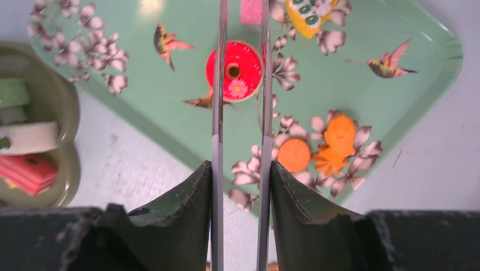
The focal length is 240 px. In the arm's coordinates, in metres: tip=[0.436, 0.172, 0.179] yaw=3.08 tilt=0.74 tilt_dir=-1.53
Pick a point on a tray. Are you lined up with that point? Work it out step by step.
Tray: pixel (150, 90)
Where the gripper would land if lowered straight down: (254, 130)
Error right in the image ≈ -0.134 m
Error up in the image ≈ 0.053 m
Image right, in the arm's axes = (cos(yaw), sin(yaw)) = (cos(3.08), sin(3.08)) = (-0.998, 0.062)
Image up, in the arm's axes = (-sin(yaw), cos(yaw)) = (-0.062, -0.998)
Move = error right × image right + error up × image up = -0.134 × (-0.998, 0.062) + 0.053 × (-0.062, -0.998) = (0.130, -0.061) m
New position = tip + move = (0.436, 0.172) + (0.130, -0.061) = (0.566, 0.111) m
Length of the move = √(0.130² + (-0.061)²) = 0.144 m
Lined up (within 0.02 m)? 0.144 ≥ 0.02, so no
